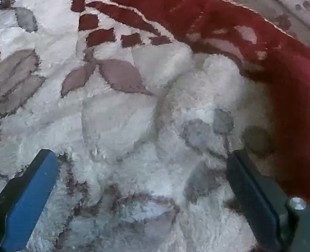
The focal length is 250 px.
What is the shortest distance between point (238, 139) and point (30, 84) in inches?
6.79

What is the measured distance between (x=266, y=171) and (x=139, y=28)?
0.186m

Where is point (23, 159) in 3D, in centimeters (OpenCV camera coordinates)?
(-8.9, 2.6, 15.0)

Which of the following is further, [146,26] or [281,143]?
[146,26]

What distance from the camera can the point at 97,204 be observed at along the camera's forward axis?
0.441ft

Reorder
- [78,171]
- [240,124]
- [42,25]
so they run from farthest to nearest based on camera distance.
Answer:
[42,25] → [240,124] → [78,171]

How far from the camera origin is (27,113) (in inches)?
6.79

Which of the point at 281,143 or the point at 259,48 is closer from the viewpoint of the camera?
the point at 281,143

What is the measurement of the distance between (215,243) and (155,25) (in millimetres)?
213

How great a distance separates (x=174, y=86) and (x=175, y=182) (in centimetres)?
7.6

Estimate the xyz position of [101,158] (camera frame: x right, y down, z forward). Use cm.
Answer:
(-3.4, 2.1, 15.6)

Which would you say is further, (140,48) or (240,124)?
(140,48)

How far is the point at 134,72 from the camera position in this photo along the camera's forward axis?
203mm

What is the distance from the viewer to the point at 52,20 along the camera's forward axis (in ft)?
0.733

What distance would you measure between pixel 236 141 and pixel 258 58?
0.352ft

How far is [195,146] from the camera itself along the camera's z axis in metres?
0.152

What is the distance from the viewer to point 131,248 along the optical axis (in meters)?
0.113

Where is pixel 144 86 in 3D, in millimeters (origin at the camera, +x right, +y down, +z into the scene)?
(-8, -31, 193)

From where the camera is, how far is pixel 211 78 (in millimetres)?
182

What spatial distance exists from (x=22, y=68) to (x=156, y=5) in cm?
16.7

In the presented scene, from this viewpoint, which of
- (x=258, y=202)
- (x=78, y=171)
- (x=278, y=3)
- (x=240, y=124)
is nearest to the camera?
(x=258, y=202)

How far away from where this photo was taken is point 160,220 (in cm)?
12.7

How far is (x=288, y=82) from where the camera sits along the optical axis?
17.9cm
